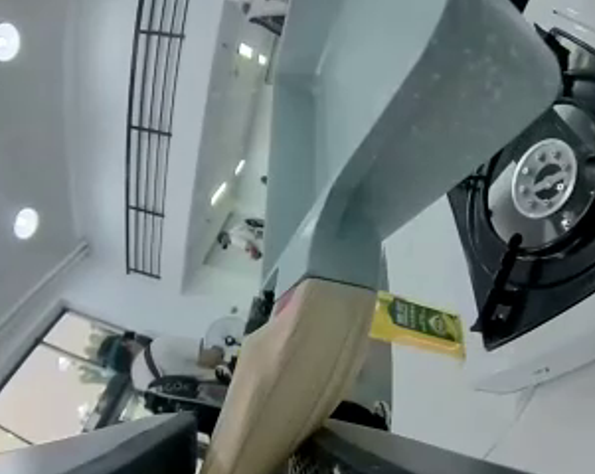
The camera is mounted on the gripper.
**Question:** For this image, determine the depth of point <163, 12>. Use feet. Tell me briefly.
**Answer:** Looking through the camera, point <163, 12> is about 11.9 ft away.

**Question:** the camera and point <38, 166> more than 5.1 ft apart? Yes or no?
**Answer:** Yes.

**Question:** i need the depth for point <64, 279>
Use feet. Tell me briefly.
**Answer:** In this image, the depth of point <64, 279> is roughly 15.4 ft.

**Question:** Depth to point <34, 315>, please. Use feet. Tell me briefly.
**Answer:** The camera sees point <34, 315> at a depth of 12.6 ft.

